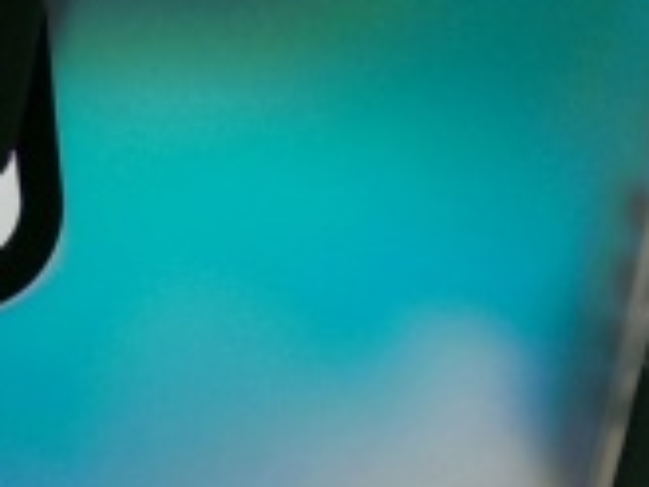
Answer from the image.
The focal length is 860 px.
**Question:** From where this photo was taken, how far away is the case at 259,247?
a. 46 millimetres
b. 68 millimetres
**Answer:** b

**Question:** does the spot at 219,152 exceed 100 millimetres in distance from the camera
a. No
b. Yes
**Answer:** a

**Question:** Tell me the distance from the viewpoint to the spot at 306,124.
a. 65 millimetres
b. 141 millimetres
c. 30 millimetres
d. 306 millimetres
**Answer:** a

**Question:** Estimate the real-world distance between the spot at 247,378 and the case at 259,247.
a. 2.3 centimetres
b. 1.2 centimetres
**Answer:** b

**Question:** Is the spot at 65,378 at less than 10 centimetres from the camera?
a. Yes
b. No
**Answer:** a

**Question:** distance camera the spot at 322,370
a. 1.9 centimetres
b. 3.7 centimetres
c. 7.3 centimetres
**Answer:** c

